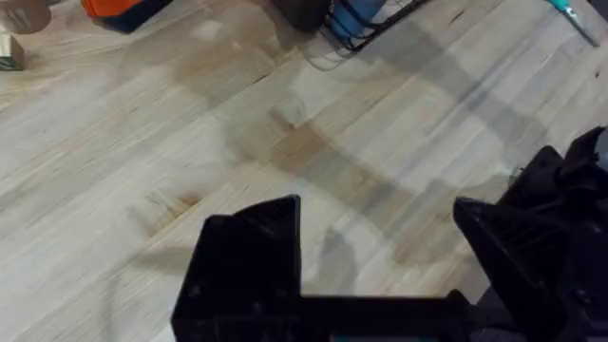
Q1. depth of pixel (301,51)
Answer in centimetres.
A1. 53.8

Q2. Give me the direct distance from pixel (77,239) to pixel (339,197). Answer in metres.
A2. 0.325

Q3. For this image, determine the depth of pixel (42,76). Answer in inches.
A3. 17.0

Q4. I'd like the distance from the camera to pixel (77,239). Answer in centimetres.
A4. 39.2

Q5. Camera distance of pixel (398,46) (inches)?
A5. 23.3

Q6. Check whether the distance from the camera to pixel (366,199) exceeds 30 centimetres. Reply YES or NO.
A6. YES

